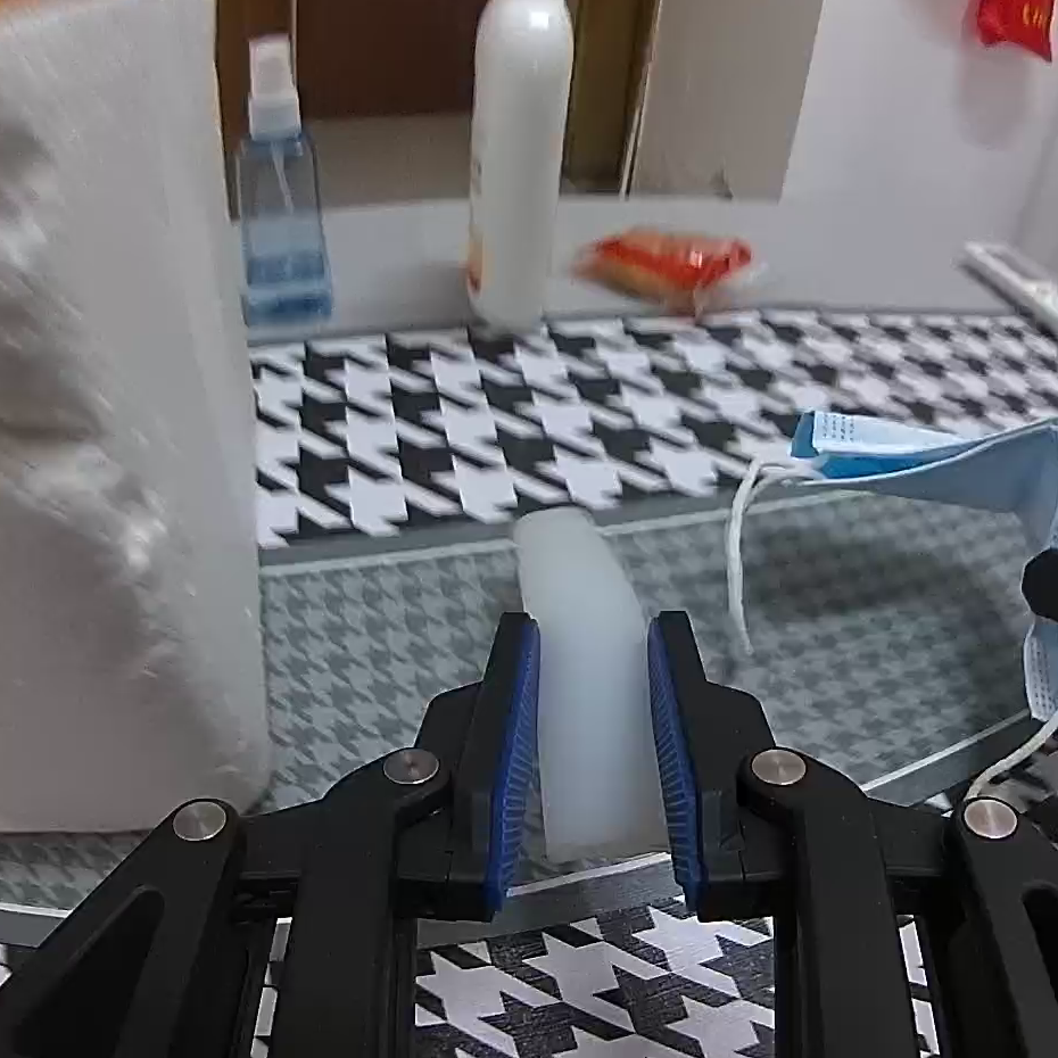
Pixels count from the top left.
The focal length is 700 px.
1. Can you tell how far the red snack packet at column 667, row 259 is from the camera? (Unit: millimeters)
336 millimeters.
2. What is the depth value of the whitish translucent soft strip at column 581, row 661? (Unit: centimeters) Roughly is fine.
12 centimeters.
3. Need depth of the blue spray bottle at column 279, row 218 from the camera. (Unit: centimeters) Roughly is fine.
27 centimeters.
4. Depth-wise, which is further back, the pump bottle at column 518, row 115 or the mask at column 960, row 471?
The pump bottle.
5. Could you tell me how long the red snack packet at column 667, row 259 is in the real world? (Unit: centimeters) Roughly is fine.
8 centimeters.
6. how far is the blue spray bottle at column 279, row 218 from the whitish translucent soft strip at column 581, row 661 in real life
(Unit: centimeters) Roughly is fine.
24 centimeters.
